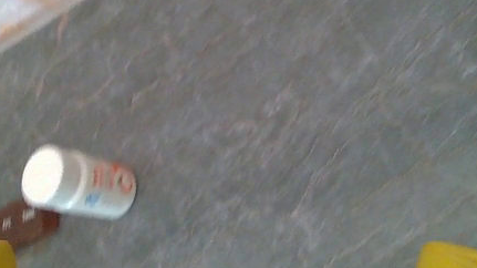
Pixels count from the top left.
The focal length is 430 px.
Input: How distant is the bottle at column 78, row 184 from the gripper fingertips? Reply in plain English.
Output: Right now, the bottle at column 78, row 184 is 234mm from the gripper tips.
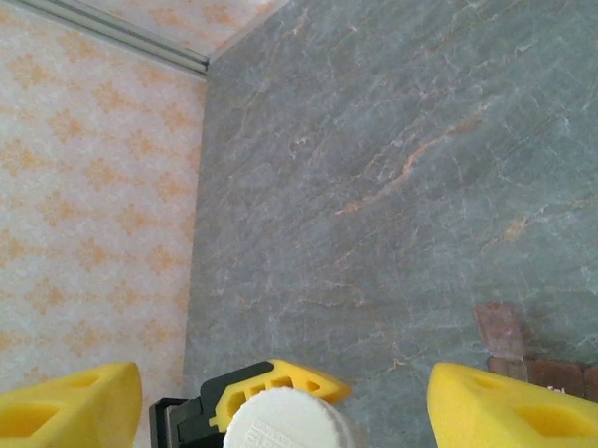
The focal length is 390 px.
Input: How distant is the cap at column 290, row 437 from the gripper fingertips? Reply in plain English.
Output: Right now, the cap at column 290, row 437 is 46mm from the gripper tips.
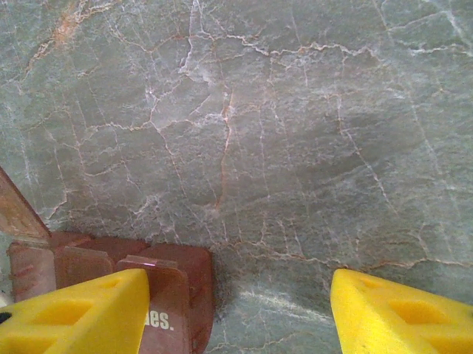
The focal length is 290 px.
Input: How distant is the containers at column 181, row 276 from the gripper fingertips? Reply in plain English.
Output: Right now, the containers at column 181, row 276 is 19mm from the gripper tips.
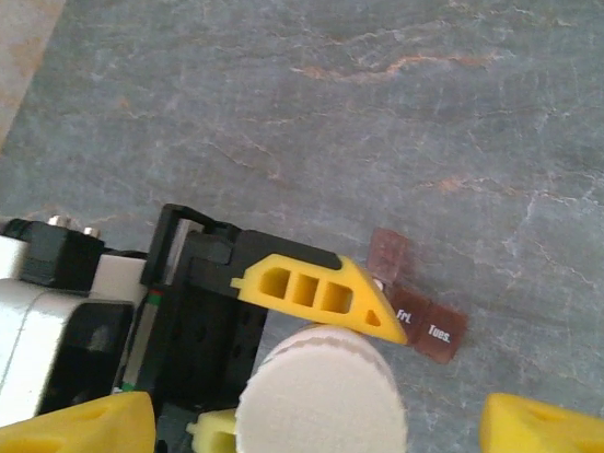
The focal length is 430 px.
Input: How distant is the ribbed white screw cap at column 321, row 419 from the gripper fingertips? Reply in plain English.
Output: Right now, the ribbed white screw cap at column 321, row 419 is 6mm from the gripper tips.
